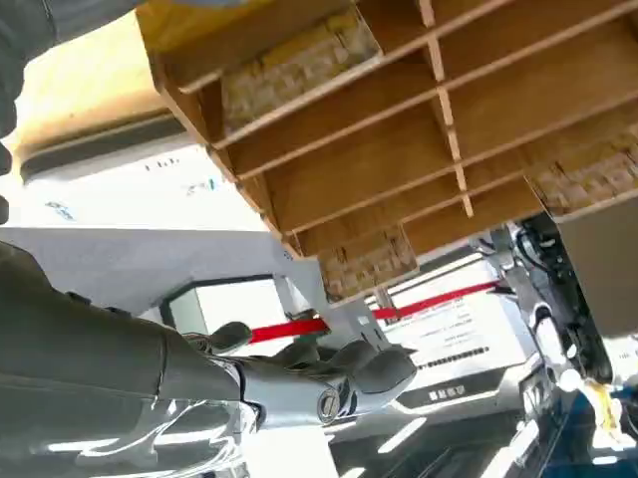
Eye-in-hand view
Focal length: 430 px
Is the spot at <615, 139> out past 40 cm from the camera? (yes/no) No
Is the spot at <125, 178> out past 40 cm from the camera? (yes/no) No
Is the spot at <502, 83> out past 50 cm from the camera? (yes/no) No
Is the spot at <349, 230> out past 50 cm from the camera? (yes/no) No
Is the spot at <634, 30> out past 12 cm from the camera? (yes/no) Yes
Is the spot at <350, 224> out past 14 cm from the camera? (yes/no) Yes
